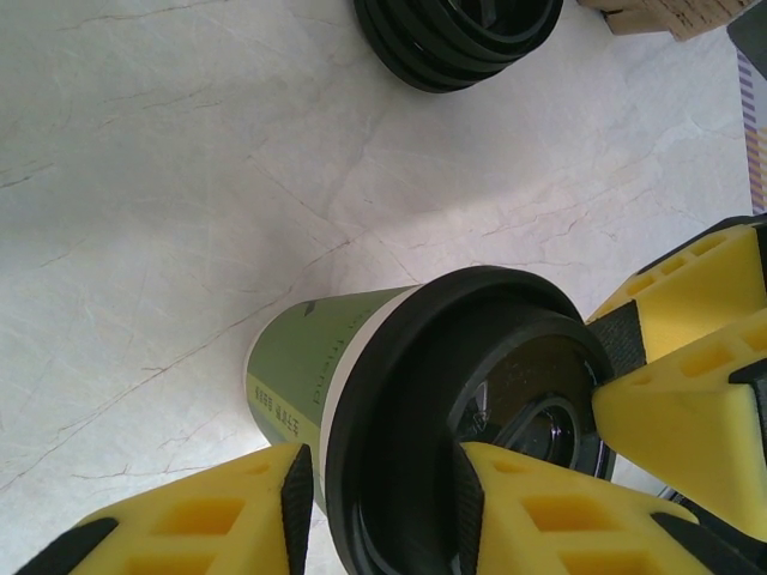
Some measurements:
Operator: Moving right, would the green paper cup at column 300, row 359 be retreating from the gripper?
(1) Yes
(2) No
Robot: (2)
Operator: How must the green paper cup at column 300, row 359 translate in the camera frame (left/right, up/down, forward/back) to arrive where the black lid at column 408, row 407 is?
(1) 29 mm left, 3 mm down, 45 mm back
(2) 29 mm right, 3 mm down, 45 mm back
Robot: (2)
